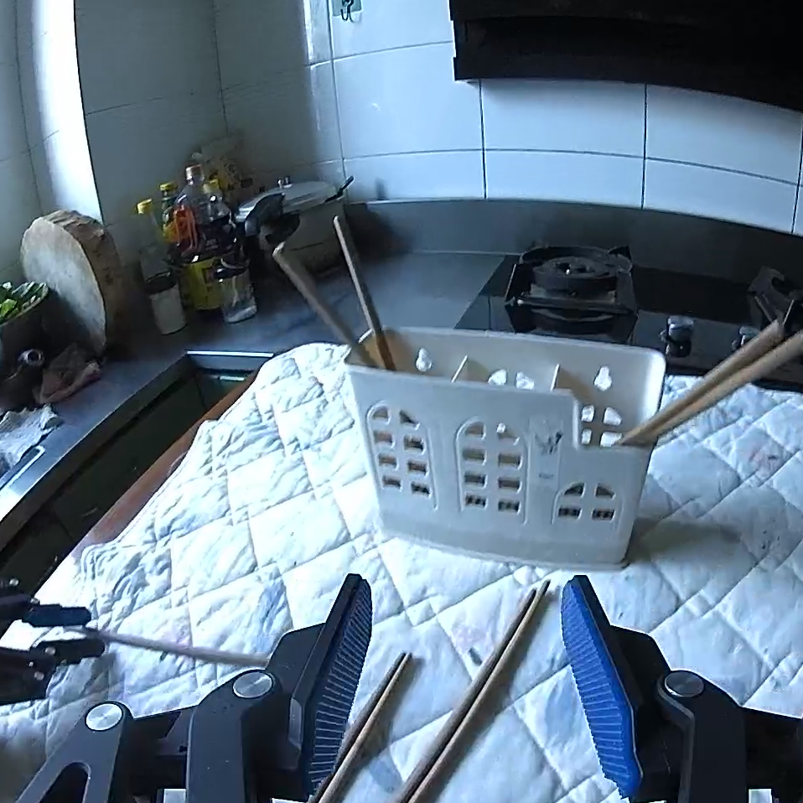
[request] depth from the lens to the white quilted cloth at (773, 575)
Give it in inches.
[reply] 13.0
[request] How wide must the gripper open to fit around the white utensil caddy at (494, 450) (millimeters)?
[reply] 182
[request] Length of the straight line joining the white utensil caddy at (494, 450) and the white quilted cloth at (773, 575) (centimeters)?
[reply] 23.4
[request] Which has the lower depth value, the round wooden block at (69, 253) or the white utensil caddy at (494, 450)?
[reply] white utensil caddy
